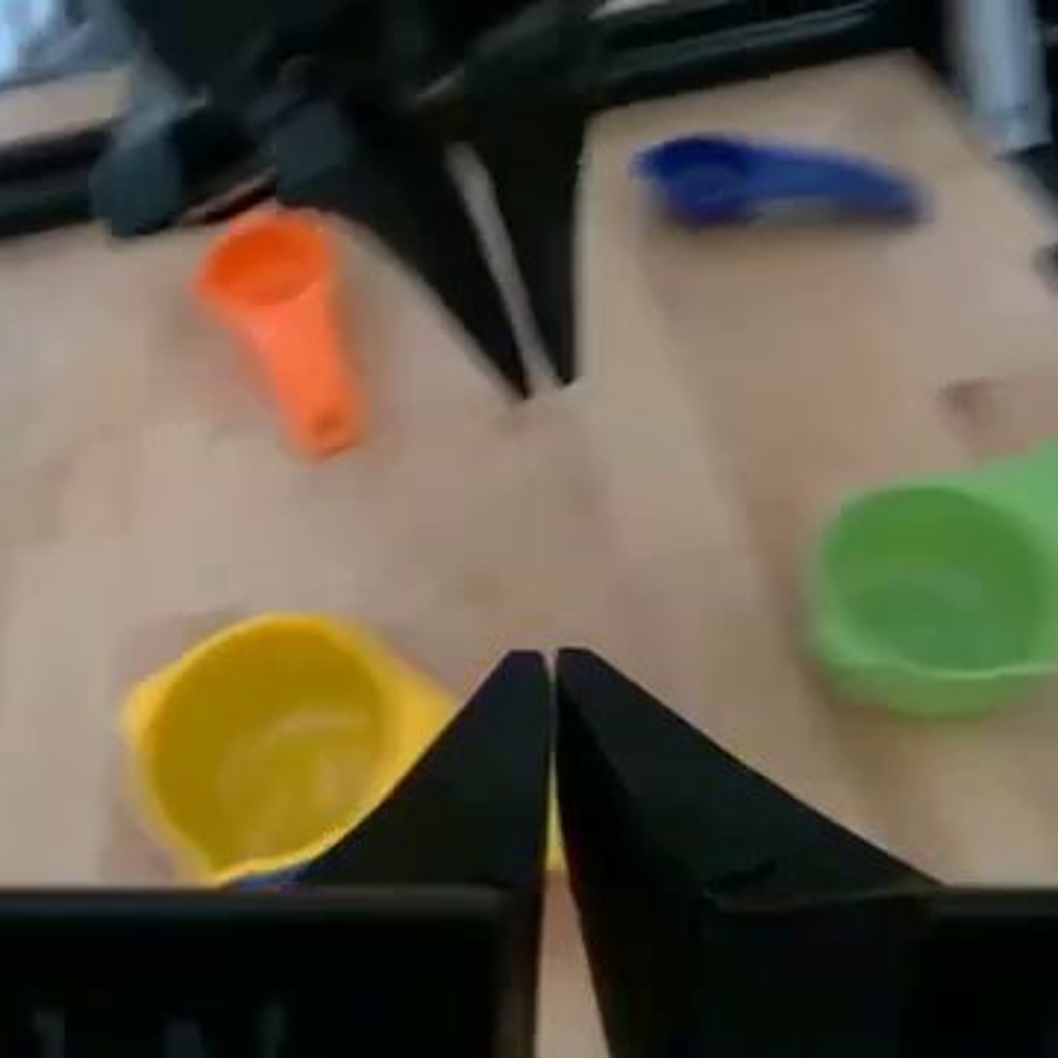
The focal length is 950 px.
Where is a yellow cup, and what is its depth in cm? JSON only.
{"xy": [283, 724], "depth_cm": 29.0}
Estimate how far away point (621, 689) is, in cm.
9.4
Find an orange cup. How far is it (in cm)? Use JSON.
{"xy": [265, 283], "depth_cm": 43.6}
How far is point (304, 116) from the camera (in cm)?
21.9
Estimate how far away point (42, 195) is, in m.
0.54
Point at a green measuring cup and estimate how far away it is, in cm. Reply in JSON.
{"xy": [956, 556], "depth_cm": 30.7}
